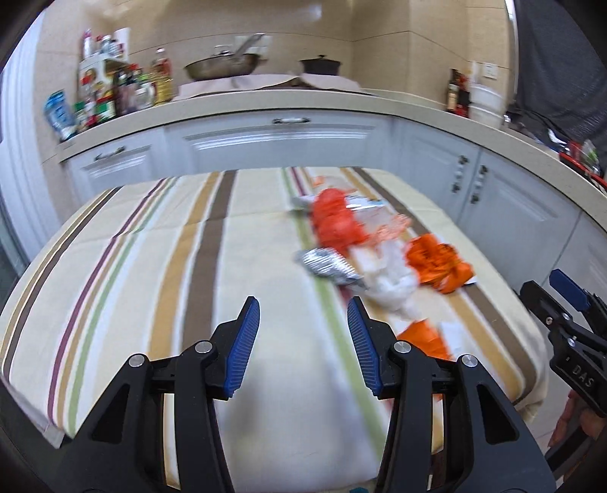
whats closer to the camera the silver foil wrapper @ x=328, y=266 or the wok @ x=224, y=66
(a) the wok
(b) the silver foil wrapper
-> (b)
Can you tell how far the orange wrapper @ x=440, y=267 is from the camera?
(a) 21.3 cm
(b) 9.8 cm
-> (a)
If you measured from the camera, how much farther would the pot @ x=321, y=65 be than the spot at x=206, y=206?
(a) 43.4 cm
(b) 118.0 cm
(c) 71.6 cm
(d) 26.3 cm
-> (a)
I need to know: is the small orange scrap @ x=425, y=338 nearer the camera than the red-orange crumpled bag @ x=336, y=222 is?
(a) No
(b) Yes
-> (b)
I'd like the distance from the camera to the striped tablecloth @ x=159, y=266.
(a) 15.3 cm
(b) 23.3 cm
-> (b)
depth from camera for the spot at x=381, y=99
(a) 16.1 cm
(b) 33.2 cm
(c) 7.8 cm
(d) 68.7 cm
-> (d)
